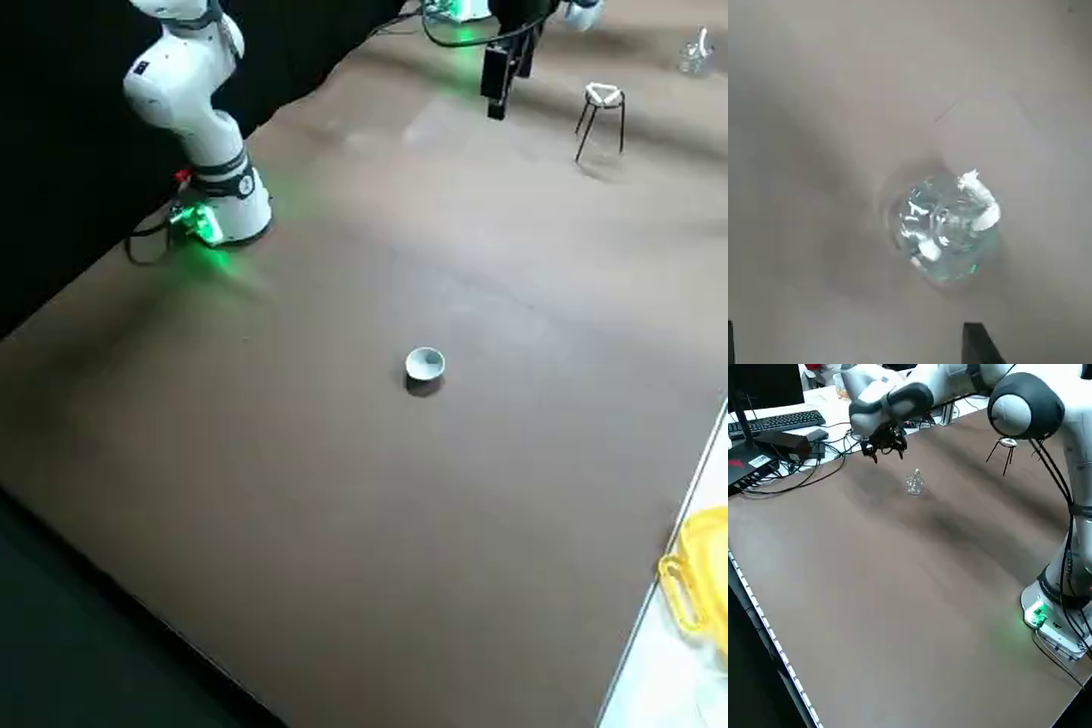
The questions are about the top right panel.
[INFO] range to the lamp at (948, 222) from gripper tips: 15.1 centimeters
